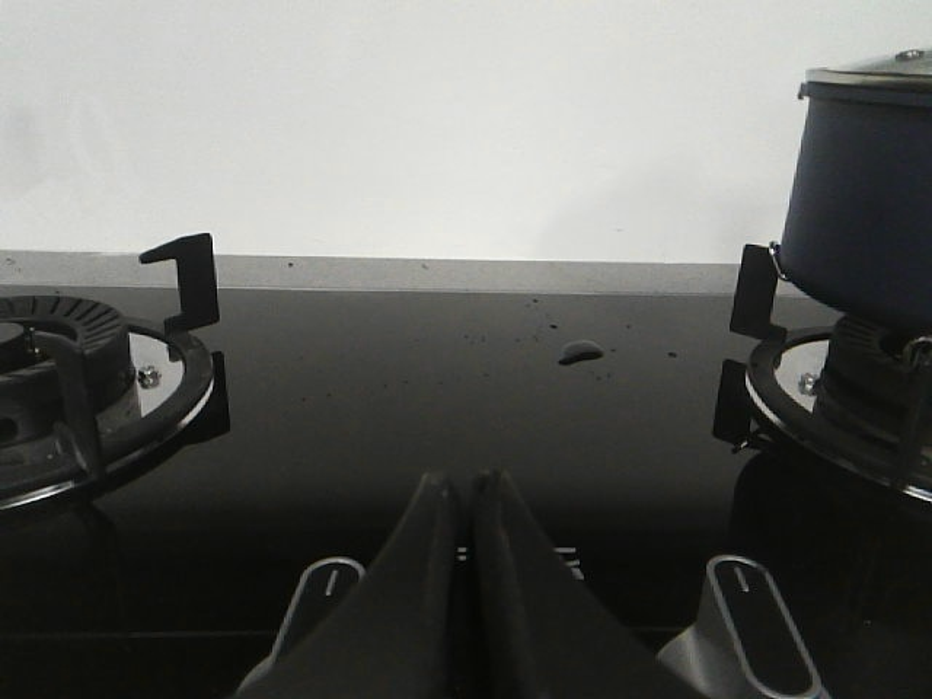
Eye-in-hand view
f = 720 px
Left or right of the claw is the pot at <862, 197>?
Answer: right
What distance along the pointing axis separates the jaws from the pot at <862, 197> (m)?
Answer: 0.18
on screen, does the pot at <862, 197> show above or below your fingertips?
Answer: above
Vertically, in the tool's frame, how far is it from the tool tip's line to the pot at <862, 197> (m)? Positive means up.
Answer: 0.02
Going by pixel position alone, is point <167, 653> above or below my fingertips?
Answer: below
